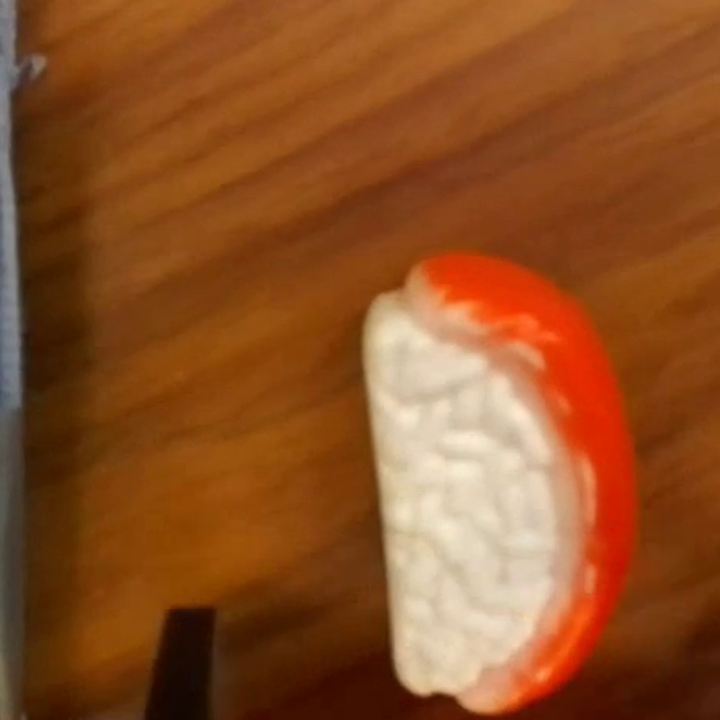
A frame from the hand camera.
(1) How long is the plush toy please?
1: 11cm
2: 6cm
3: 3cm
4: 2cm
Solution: 2
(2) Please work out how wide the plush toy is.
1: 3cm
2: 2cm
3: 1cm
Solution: 1
